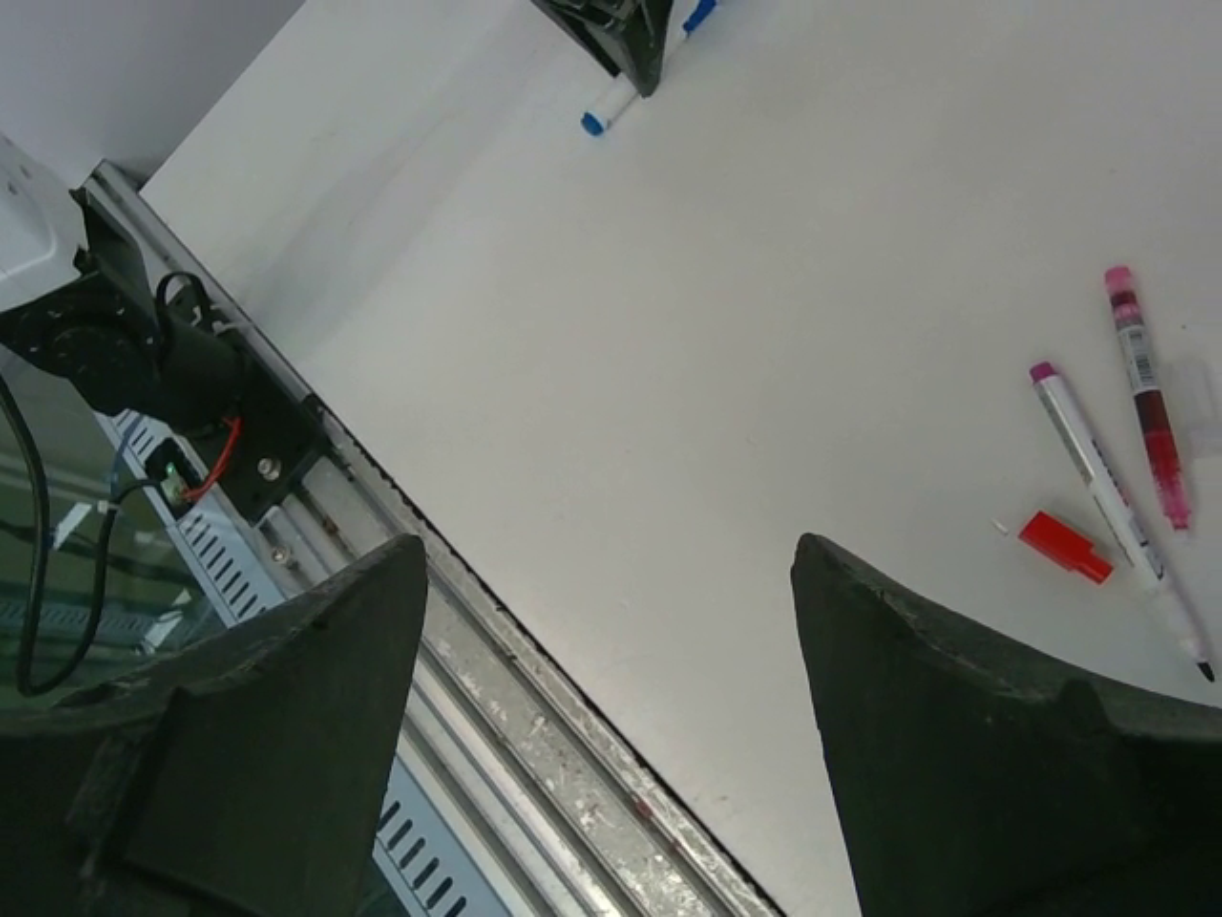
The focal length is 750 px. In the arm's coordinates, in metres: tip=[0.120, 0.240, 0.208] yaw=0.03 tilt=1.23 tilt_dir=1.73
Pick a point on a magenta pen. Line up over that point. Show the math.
Magenta pen: pixel (1127, 310)
Going straight down, the gripper lands at: (770, 628)
Gap right in the image ≈ 0.160 m
Gap up in the image ≈ 0.125 m
Image right, in the arm's axes = (cos(yaw), sin(yaw)) = (cos(0.03), sin(0.03)) = (1.000, 0.030)
Image up, in the arm's axes = (-sin(yaw), cos(yaw)) = (-0.030, 1.000)
Move = gap right × image right + gap up × image up = 0.160 × (1.000, 0.030) + 0.125 × (-0.030, 1.000) = (0.156, 0.130) m
New position = tip + move = (0.120, 0.240) + (0.156, 0.130) = (0.276, 0.370) m
Length of the move = √(0.156² + 0.130²) = 0.203 m
Already lined up (within 0.02 m)? 0.203 ≥ 0.02, so no
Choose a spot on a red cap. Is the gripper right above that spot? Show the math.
Red cap: pixel (1045, 533)
Going straight down, the gripper lands at: (770, 628)
Gap right in the image ≈ 0.113 m
Gap up in the image ≈ 0.033 m
Image right, in the arm's axes = (cos(yaw), sin(yaw)) = (cos(0.03), sin(0.03)) = (1.000, 0.030)
Image up, in the arm's axes = (-sin(yaw), cos(yaw)) = (-0.030, 1.000)
Move = gap right × image right + gap up × image up = 0.113 × (1.000, 0.030) + 0.033 × (-0.030, 1.000) = (0.112, 0.036) m
New position = tip + move = (0.120, 0.240) + (0.112, 0.036) = (0.232, 0.276) m
Length of the move = √(0.112² + 0.036²) = 0.118 m
Lined up (within 0.02 m)? 0.118 ≥ 0.02, so no
